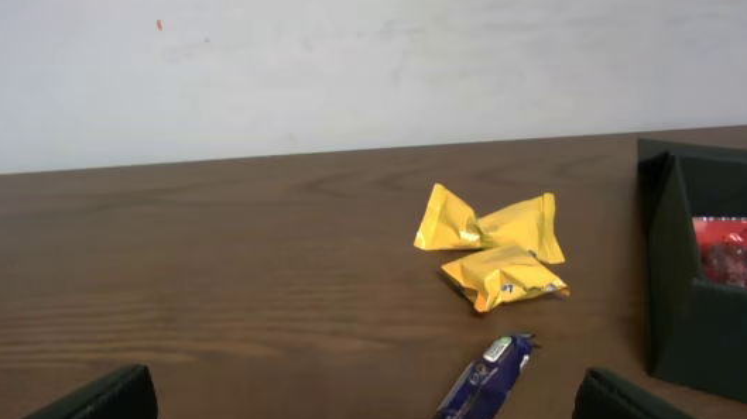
> how much do we shift the wrist sideways to center the fingers on the purple bar
Should be 5.7 centimetres to the right.
> Find the gripper-frame vertical offset from the pointing axis to the purple bar.
Roughly 11.3 centimetres down.
> How far ahead of the fingertips, along the approach axis, is the purple bar?
Approx. 9.6 centimetres.
